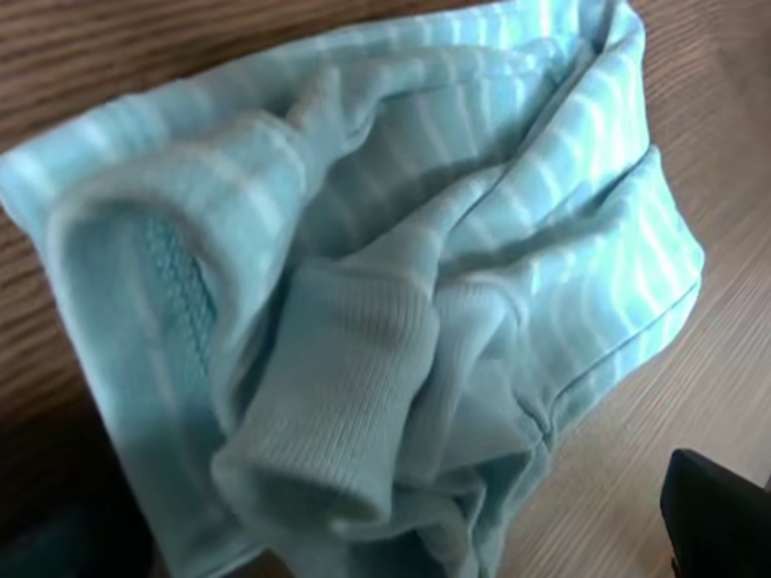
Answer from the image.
How much do the fingers need to go left or right to get in line with the garment at pixel [373, 256], in metres? Positive means right. -0.006
how far is the garment at pixel [373, 256] in front of gripper along the direction its pointing
Answer in metres. 0.010
Up or down, and how much, to bring the fingers in line with the garment at pixel [373, 256] in the wrist camera picture, in metres? Use signs: + is down. -0.039
